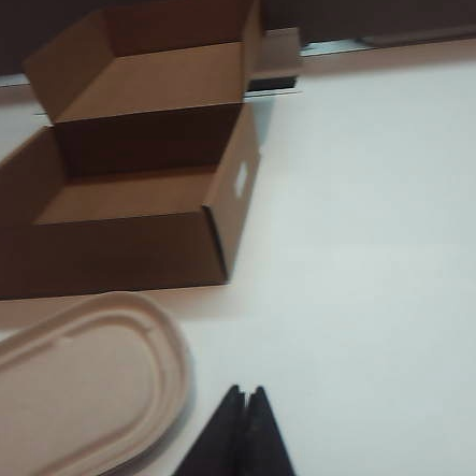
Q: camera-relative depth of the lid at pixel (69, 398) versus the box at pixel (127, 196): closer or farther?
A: closer
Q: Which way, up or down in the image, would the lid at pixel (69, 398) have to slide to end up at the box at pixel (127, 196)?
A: up
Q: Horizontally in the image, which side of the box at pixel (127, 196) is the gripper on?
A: right
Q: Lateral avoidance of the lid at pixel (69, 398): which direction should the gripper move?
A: right
